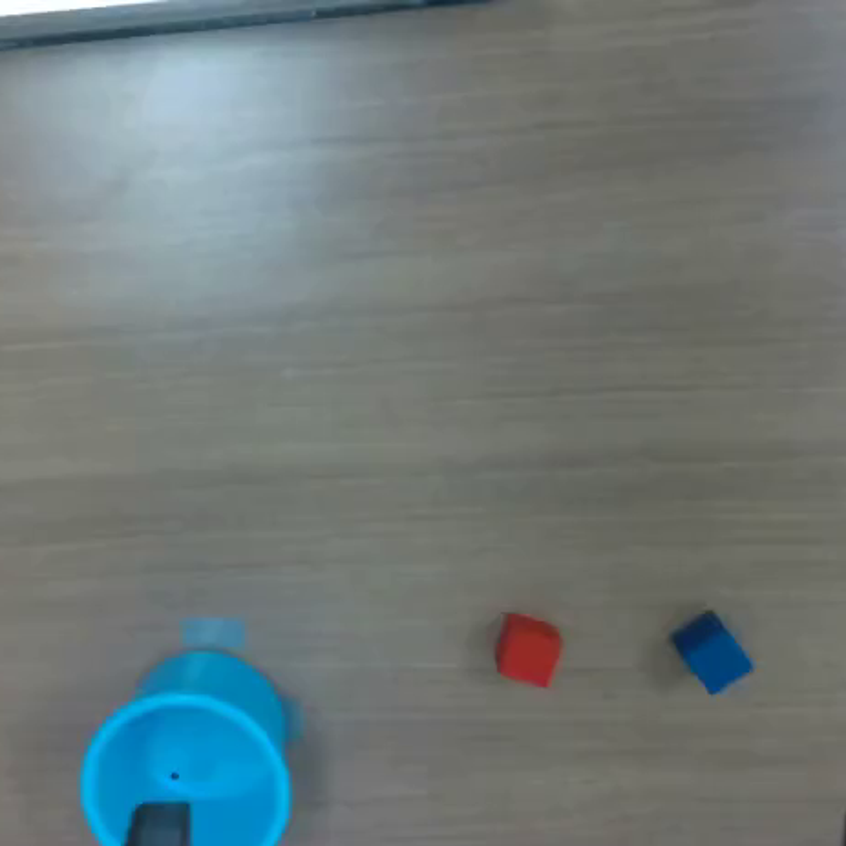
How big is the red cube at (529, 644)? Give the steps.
True span ≈ 3.2 cm
Edges: (520, 681), (536, 619)
Span in pixels = √((536 − 520)² + (681 − 619)²) = 64 px
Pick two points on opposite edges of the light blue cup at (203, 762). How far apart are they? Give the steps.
True span ≈ 9.5 cm
Edges: (84, 762), (285, 762)
Span in pixels = 285 − 84 = 201 px
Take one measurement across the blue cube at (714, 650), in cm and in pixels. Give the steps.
True span ≈ 2.4 cm
Edges: (689, 668), (731, 638)
Span in pixels = √((731 − 689)² + (668 − 638)²) = 52 px
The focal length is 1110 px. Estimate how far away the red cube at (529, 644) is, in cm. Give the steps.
Distance from the camera = focal length × true span ÷ span in pixels = 1110 × 3.2 ÷ 64 = 55.5 cm
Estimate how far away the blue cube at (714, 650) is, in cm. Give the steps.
Distance from the camera = focal length × true span ÷ span in pixels = 1110 × 2.4 ÷ 52 = 51.2 cm
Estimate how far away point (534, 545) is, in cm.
56.4
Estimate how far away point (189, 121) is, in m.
0.53
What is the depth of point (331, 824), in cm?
60.7
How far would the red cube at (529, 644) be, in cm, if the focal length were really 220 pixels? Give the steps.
Distance from the camera = focal length × true span ÷ span in pixels = 220 × 3.2 ÷ 64 = 11.0 cm
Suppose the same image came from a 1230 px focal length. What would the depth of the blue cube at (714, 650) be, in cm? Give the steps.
Distance from the camera = focal length × true span ÷ span in pixels = 1230 × 2.4 ÷ 52 = 56.8 cm
